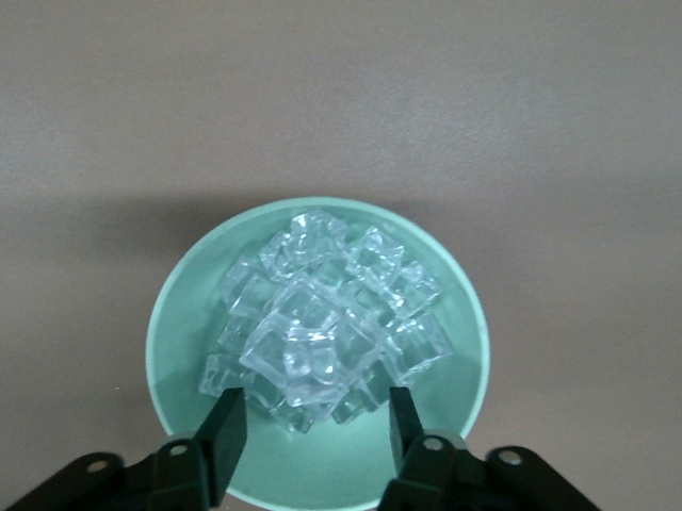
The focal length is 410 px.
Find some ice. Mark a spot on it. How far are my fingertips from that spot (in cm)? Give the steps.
Where the fingertips would meet: at (316, 407), depth ≈ 16.4 cm
Ice: at (412, 290), depth ≈ 17.8 cm
Forward = object depth - fingertip depth = 17.8 - 16.4 = 1.4 cm
Right of the fingertips ≈ 4.1 cm
Down from the fingertips ≈ -4.6 cm
Straight-line distance = √(forward² + right² + down²) = √(1.4² + 4.1² + (-4.6)²) = 6.3 cm
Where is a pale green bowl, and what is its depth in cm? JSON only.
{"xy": [335, 467], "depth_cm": 18.7}
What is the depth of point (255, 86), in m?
0.192
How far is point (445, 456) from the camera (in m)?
0.108
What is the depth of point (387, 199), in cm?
20.2
